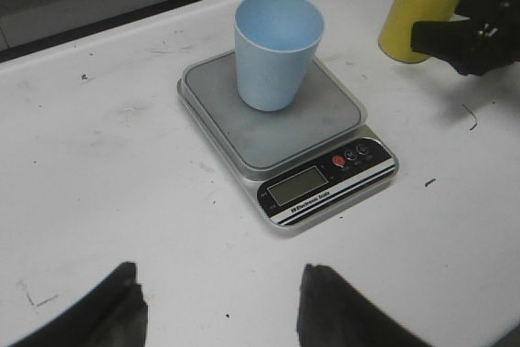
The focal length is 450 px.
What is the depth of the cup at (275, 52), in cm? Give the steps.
True size ≈ 6.7 cm
Edges: (235, 52), (314, 52)
Size in pixels = 314 - 235 = 79 px
Distance = focal length × true size / size in pixels = 450 × 6.7 / 79 = 38.2 cm
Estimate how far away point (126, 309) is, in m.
0.102
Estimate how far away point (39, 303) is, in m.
0.355
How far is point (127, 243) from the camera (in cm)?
38.7
